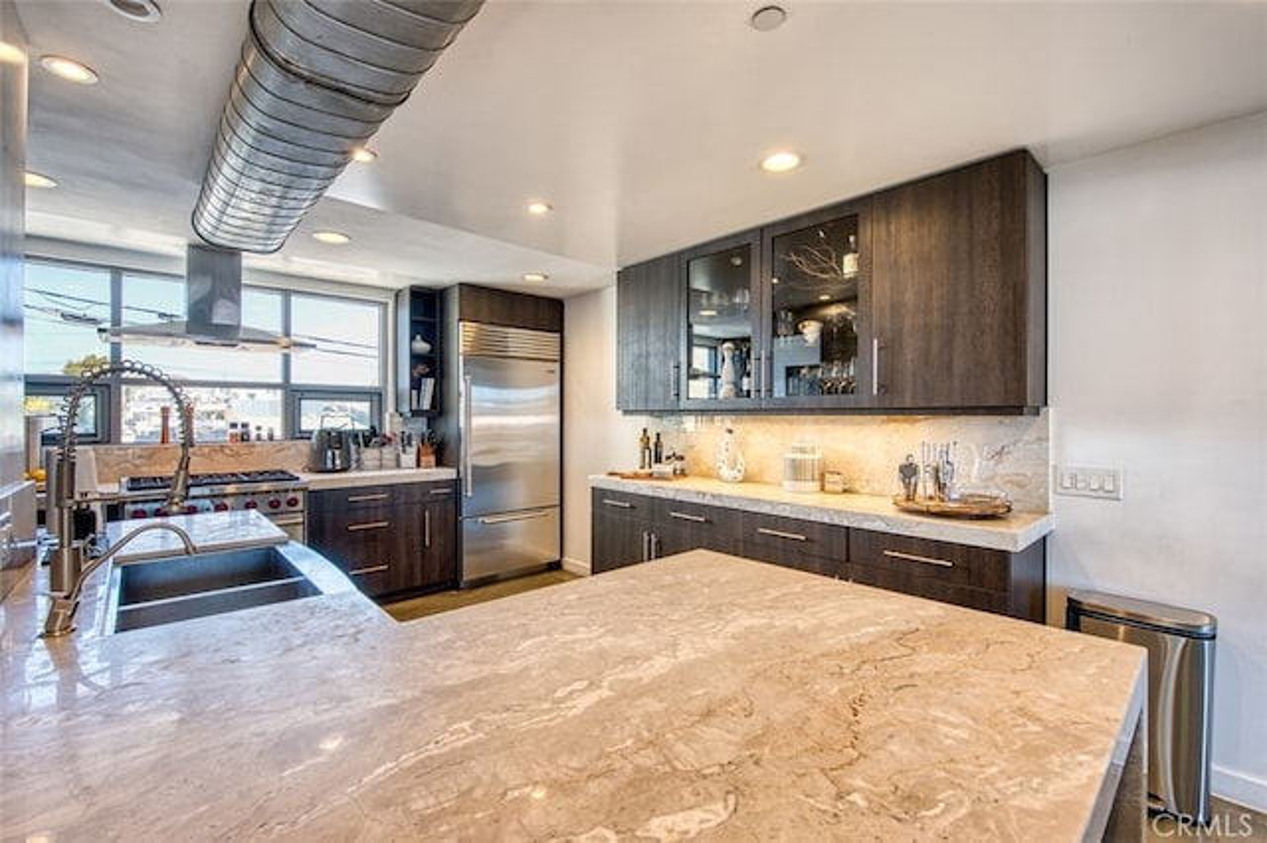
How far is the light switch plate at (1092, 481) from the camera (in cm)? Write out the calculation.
Opposite edges: (1053, 479), (1122, 485)
Physical size ≈ 26.9 cm
Size in pixels = √((1122 - 1053)² + (485 - 479)²) = 69 px
Focal length ≈ 590 px
Distance from the camera = focal length × physical size / size in pixels = 590 × 26.9 / 69 = 230.0 cm
